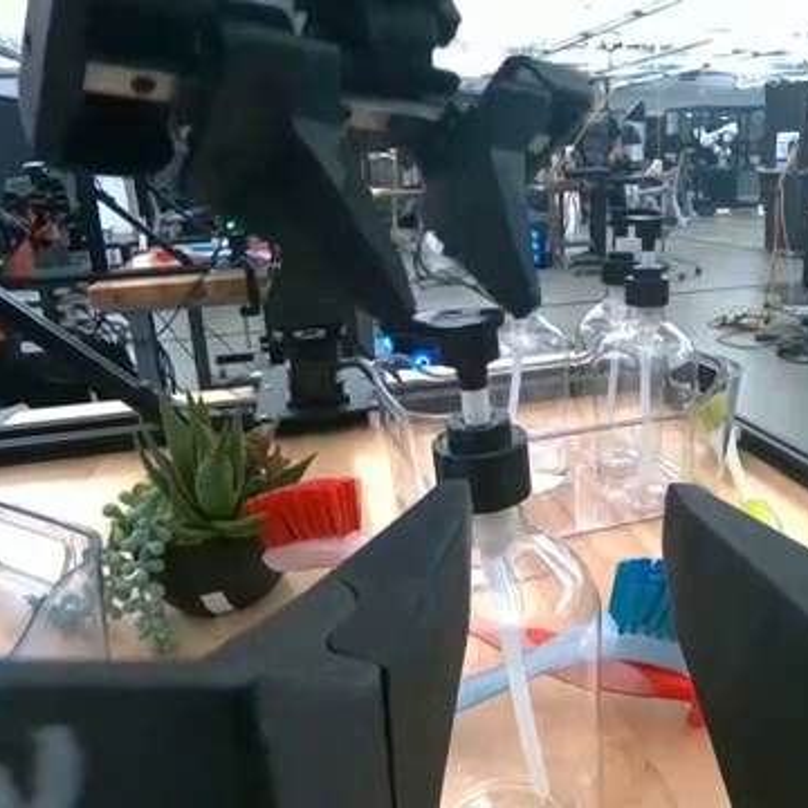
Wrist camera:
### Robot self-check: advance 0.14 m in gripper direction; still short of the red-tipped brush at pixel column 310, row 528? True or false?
True

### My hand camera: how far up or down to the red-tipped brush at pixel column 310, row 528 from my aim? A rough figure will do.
Down 0.15 m

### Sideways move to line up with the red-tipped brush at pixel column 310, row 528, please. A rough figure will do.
Left 0.11 m

